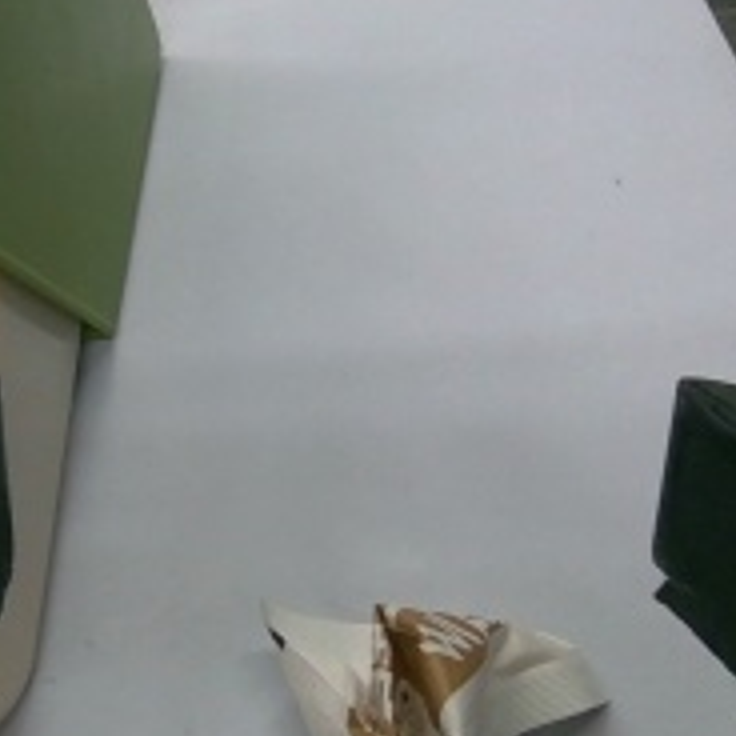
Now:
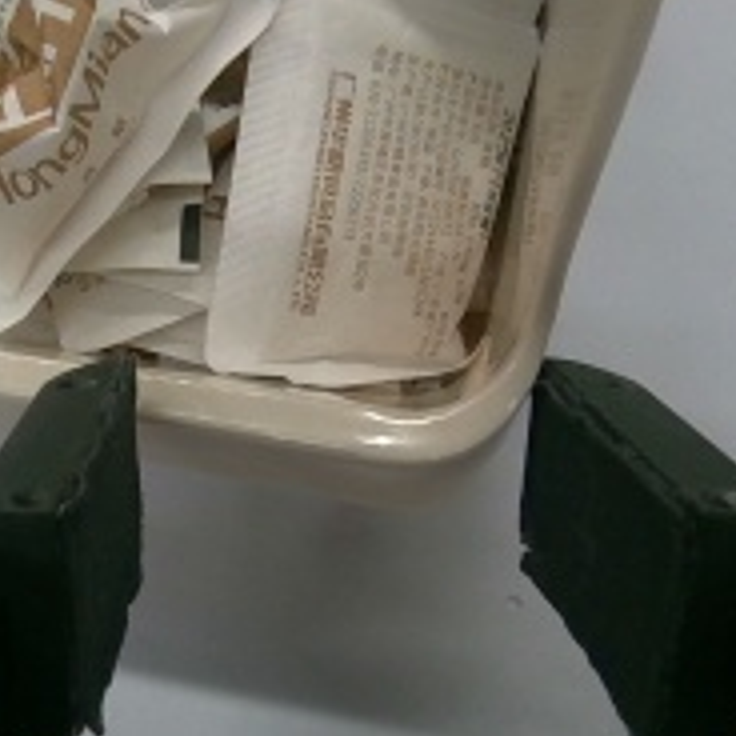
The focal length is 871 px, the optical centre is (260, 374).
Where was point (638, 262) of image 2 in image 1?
[196, 354]
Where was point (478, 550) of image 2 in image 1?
[31, 640]
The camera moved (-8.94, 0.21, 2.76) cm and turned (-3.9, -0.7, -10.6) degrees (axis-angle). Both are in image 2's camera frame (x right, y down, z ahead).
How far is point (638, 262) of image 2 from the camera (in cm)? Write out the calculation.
In image 1: (196, 354)
Lens distortion: small
Without the rotation = (196, 354) rotated by (3.9, 0.7, 10.6) degrees = (217, 284)
Disparity in x = 217 − 638 = -421 px
Pixels from centre = 217 − 260 = -43 px
Depth = (focal length × move right − pixels from centre × move ahead) ÷ disparity = (871 × (-8.94) − (-43) × 2.76) ÷ (-421) = (-7786.74 − (-118.68)) ÷ (-421) = -7668.06 ÷ (-421) = 18.2 cm
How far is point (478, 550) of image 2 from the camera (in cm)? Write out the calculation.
In image 1: (31, 640)
Lens distortion: small
Without the rotation = (31, 640) rotated by (3.9, 0.7, 10.6) degrees = (7, 532)
Disparity in x = 7 − 478 = -471 px
Pixels from centre = 7 − 260 = -253 px
Depth = (focal length × move right − pixels from centre × move ahead) ÷ disparity = (871 × (-8.94) − (-253) × 2.76) ÷ (-471) = (-7786.74 − (-698.28)) ÷ (-471) = -7088.46 ÷ (-471) = 15.0 cm
